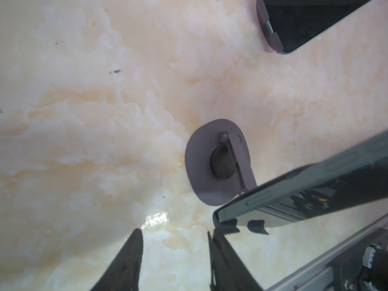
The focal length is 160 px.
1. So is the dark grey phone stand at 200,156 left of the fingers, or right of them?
right
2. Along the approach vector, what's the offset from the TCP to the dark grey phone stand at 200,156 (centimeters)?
8.1 cm
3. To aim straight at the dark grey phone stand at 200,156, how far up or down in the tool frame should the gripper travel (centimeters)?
0.5 cm up
